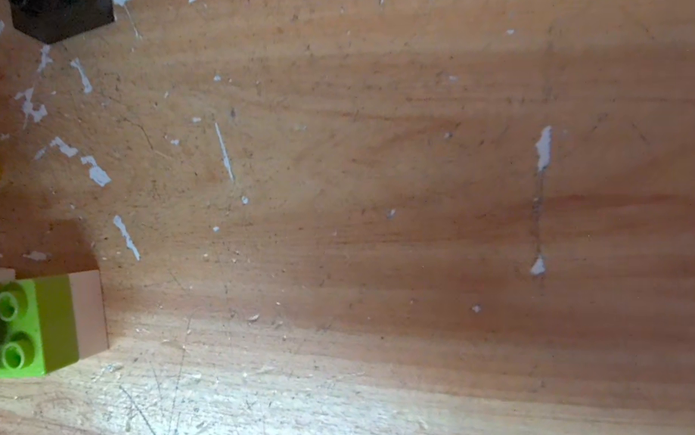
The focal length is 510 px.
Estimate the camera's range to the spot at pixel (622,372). 16.8 centimetres.
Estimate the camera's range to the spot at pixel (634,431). 16.7 centimetres.
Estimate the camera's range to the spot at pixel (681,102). 16.9 centimetres.
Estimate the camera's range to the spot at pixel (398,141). 17.9 centimetres.
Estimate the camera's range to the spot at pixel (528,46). 17.4 centimetres.
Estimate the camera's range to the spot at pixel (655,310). 16.8 centimetres.
